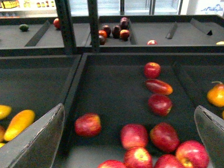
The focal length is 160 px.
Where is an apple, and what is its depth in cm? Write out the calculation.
Position in the image: (133, 135)
Edge pixels: (120, 138), (147, 134)
Size in the image = √((147 − 120)² + (138 − 134)²) = 27 px
Real size ≈ 8.6 cm
Depth = focal length × real size ÷ size in the image = 160 × 8.6 ÷ 27 = 51.0 cm
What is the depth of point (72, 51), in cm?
90.4
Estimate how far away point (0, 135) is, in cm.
50.2
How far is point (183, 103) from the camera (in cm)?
67.2
